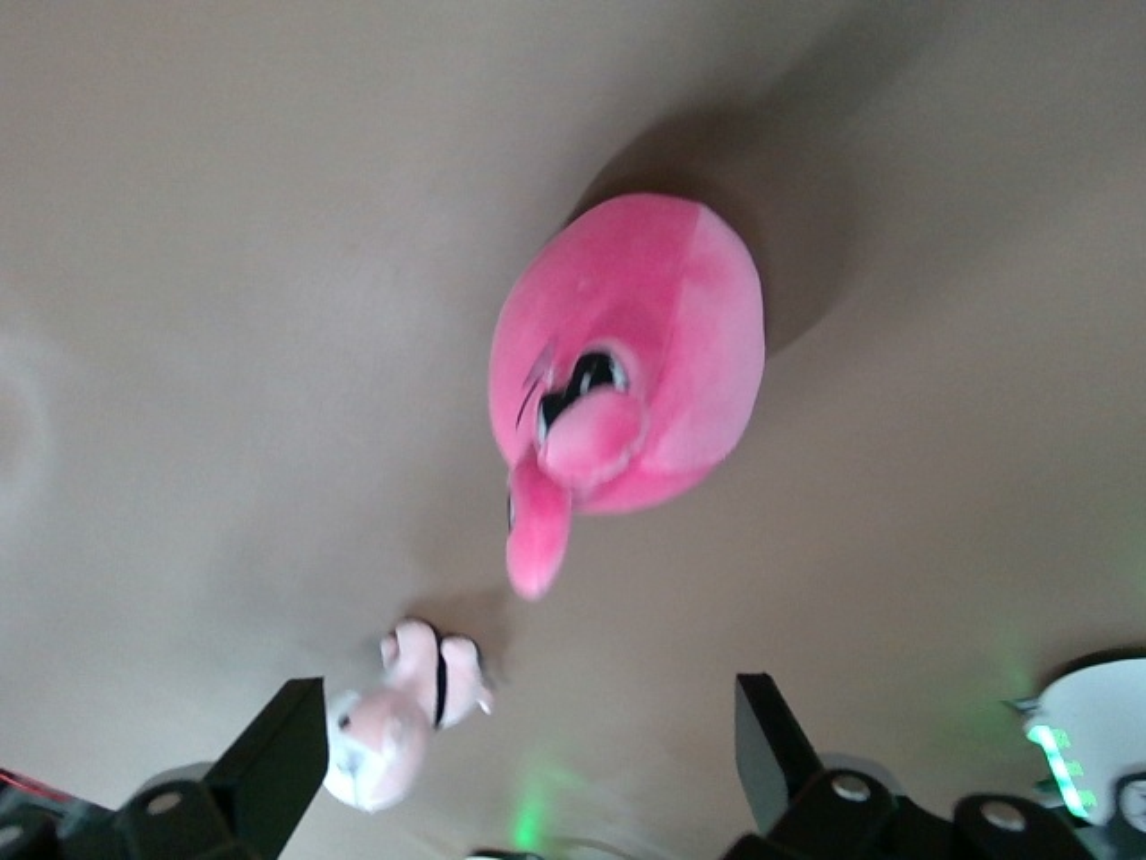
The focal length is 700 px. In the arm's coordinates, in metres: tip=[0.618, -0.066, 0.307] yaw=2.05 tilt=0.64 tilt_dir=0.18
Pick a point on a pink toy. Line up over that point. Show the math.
Pink toy: pixel (627, 359)
Going straight down, the gripper lands at: (650, 240)
Offset right in the image: about 0.001 m
Offset up in the image: about -0.016 m
Image right, in the arm's axes = (cos(yaw), sin(yaw)) = (cos(2.05), sin(2.05)) = (-0.461, 0.887)
Image up, in the arm's axes = (-sin(yaw), cos(yaw)) = (-0.887, -0.461)
Move = offset right * image right + offset up * image up = 0.001 * (-0.461, 0.887) + (-0.016) * (-0.887, -0.461) = (0.014, 0.008) m
Target = tip + move = (0.618, -0.066) + (0.014, 0.008) = (0.632, -0.058) m
Distance to move = sqrt(0.014^2 + 0.008^2) = 0.016 m
Already lined up (within 0.02 m)? 0.016 < 0.02, so yes
